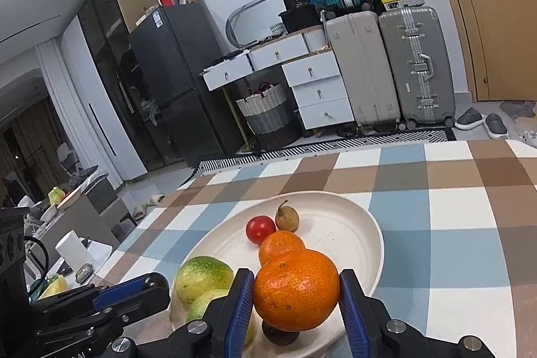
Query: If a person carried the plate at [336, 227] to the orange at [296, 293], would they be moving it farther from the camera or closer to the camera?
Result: Closer.
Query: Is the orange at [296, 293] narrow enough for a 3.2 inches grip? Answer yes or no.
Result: Yes.
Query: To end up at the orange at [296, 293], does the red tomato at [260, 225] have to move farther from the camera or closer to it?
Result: Closer.
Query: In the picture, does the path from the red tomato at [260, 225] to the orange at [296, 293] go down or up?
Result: Down.
